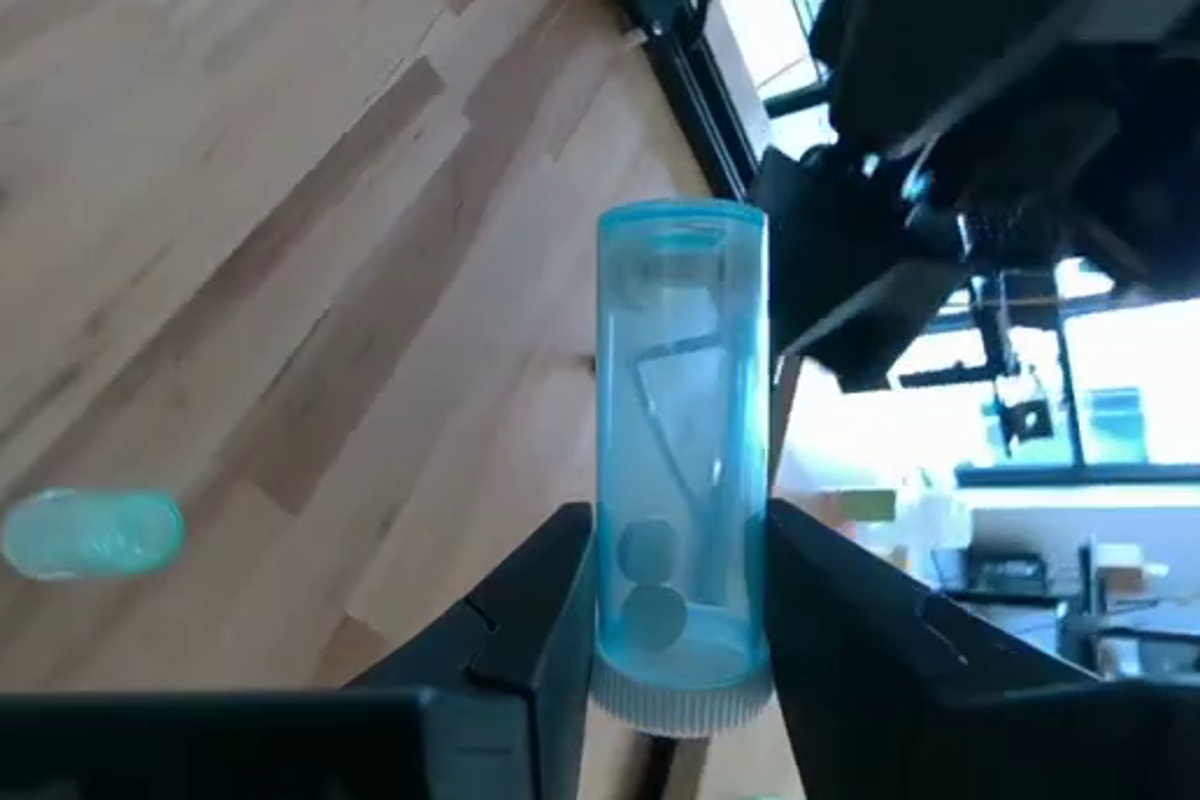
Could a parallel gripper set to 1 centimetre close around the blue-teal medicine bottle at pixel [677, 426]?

nope

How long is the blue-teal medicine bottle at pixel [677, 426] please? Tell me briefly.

The actual length of the blue-teal medicine bottle at pixel [677, 426] is close to 6.6 centimetres.

